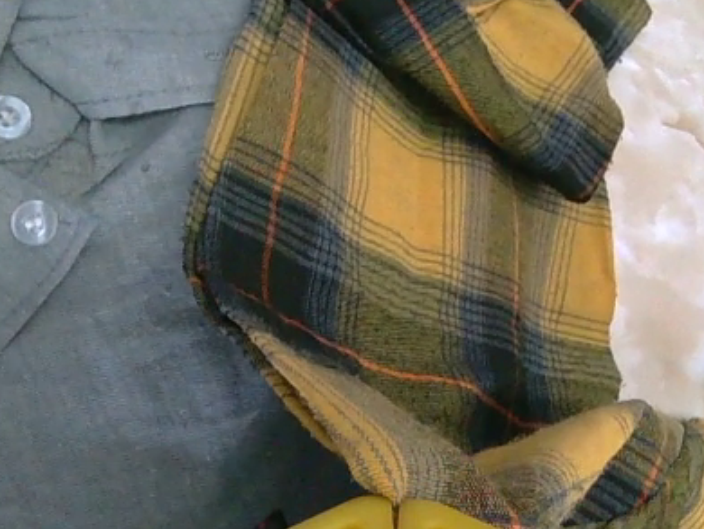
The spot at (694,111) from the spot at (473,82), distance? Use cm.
14.8 centimeters
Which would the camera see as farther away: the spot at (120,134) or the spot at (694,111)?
The spot at (694,111)
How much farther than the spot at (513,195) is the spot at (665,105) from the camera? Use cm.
6.1 centimeters
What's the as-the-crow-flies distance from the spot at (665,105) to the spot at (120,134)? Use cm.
24.2 centimeters
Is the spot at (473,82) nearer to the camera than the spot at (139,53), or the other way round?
The spot at (139,53)
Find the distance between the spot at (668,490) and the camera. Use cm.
22.6 centimeters
